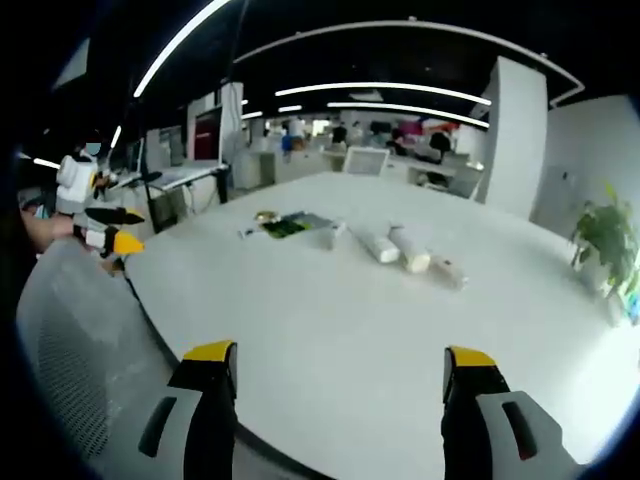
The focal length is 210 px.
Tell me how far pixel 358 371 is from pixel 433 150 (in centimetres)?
414.9

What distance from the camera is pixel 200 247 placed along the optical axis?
1.367ft

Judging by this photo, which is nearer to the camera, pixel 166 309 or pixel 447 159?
pixel 166 309

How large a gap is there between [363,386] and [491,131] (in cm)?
328.6

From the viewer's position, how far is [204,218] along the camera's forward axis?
22.39 inches

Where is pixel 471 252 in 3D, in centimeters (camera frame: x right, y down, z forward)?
(34.0, 0.4, 44.1)

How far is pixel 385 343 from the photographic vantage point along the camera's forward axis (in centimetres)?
23.4

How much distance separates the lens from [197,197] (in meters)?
1.73

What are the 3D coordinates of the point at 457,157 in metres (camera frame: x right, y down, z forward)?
(2.239, -1.680, 3.065)

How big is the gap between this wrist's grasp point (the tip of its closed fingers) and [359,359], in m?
0.11

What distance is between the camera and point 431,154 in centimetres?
328.5

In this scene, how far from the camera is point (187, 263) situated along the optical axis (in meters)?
0.36

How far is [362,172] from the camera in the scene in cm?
190.3

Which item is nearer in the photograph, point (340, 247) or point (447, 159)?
point (340, 247)

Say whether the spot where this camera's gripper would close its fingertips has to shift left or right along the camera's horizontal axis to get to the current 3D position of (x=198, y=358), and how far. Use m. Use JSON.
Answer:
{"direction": "left", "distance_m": 0.073}

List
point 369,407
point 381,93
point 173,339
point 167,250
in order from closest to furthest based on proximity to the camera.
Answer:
1. point 369,407
2. point 173,339
3. point 167,250
4. point 381,93

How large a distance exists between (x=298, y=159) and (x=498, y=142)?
107.33 inches

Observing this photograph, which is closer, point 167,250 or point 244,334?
point 244,334

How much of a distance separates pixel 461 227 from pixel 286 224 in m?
0.53

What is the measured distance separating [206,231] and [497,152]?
294.5 centimetres

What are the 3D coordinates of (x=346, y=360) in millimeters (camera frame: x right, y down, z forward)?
(15, 122, 215)

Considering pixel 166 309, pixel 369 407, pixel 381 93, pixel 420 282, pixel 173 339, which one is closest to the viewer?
pixel 369 407

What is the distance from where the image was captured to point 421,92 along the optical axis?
3588 mm

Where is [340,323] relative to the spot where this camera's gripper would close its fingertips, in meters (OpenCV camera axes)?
(-0.001, 0.038, 0.135)

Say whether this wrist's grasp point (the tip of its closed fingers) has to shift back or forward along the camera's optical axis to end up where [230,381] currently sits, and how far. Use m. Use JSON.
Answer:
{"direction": "back", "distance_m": 0.054}

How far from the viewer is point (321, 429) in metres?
0.14

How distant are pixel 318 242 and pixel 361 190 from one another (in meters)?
0.50
